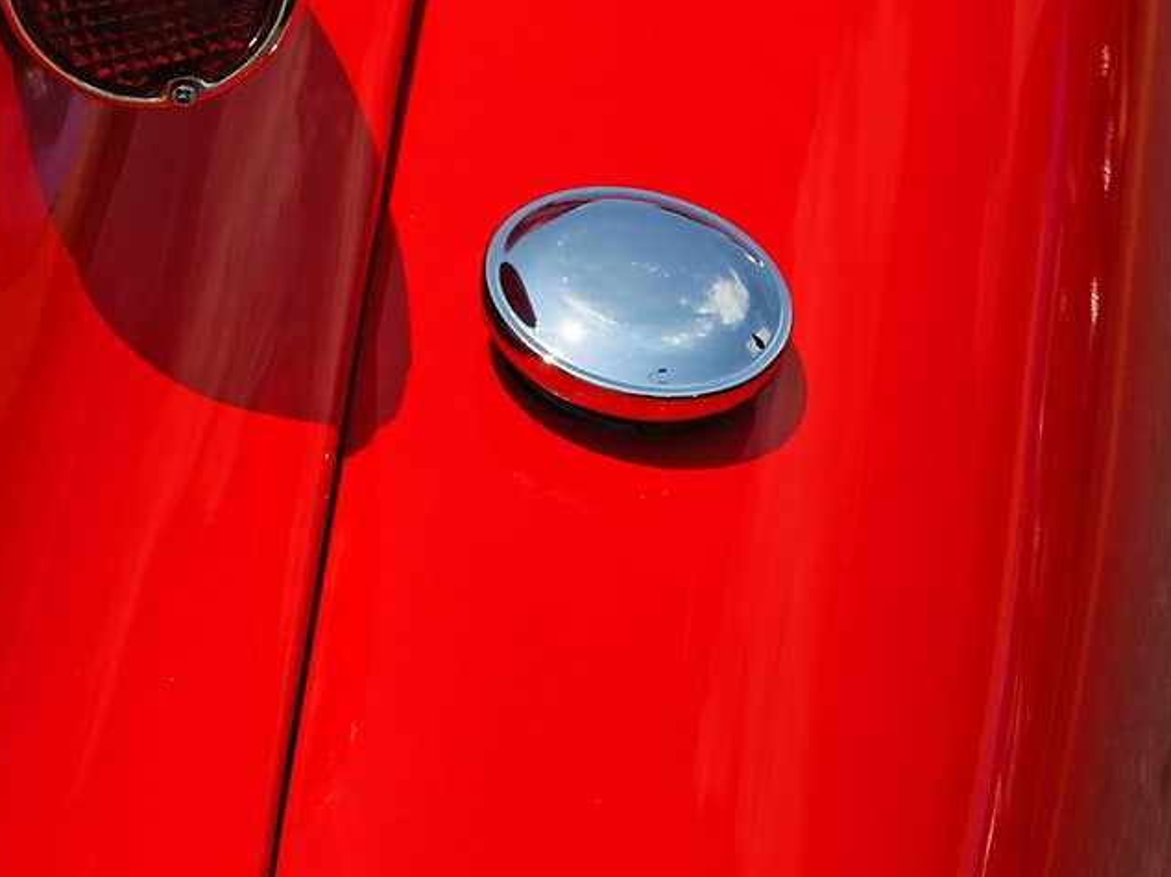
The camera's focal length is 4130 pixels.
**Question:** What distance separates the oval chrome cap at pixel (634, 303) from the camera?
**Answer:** 103.4 cm

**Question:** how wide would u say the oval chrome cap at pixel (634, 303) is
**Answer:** 7.8 cm

